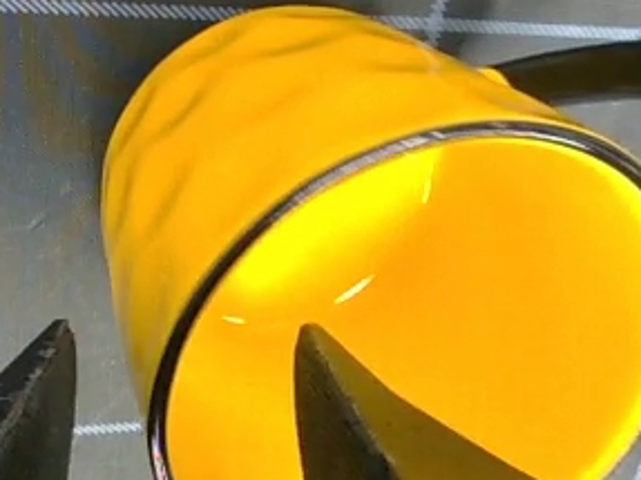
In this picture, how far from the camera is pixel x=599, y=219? 5.5 in
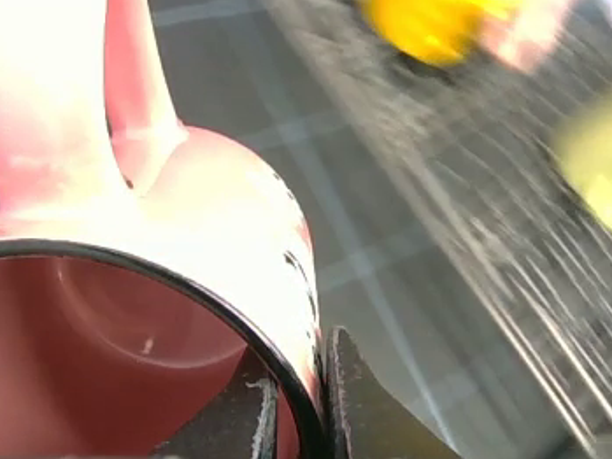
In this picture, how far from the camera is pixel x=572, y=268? 22.6 in
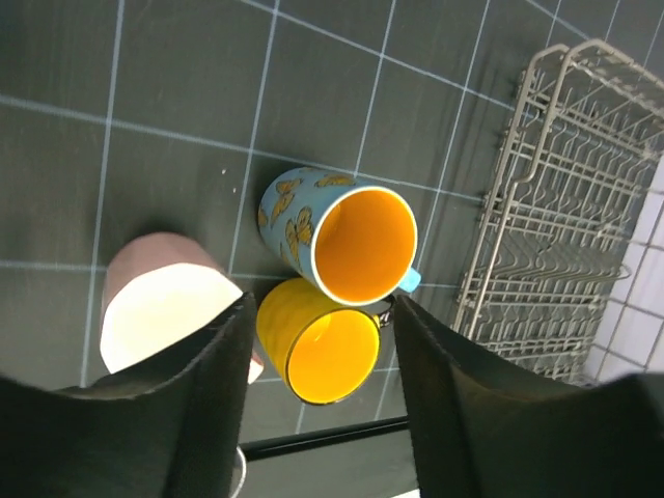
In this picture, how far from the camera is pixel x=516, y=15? 16.7 in
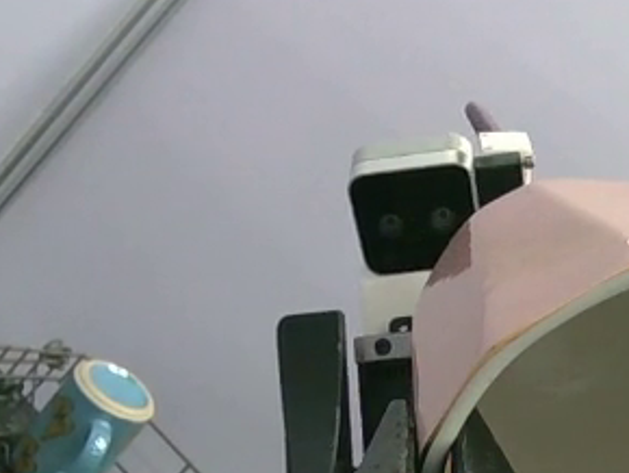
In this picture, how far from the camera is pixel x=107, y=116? 43.0 in
